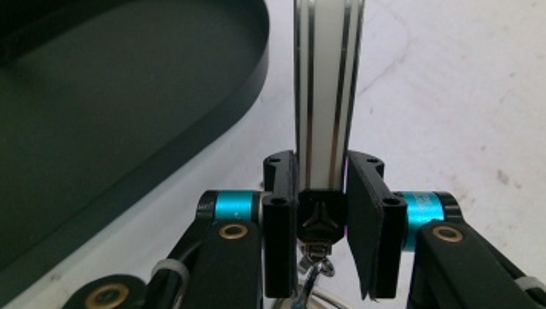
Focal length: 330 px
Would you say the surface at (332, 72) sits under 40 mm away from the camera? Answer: No
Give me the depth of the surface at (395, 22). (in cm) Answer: Roughly 24.8 cm
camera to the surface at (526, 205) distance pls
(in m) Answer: Roughly 0.187 m
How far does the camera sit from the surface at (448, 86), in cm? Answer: Roughly 22.3 cm
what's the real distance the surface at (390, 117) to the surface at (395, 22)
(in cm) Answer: Roughly 8.5 cm
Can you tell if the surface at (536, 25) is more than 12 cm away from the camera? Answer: Yes
